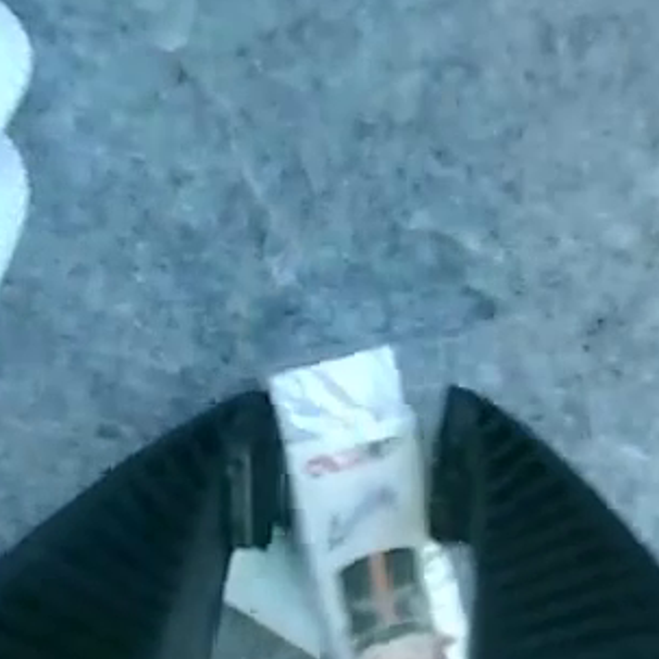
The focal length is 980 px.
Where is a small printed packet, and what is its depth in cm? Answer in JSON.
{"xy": [386, 579], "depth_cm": 12.1}
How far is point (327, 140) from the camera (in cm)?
12.4
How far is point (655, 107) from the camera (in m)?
0.123
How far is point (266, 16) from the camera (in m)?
0.120
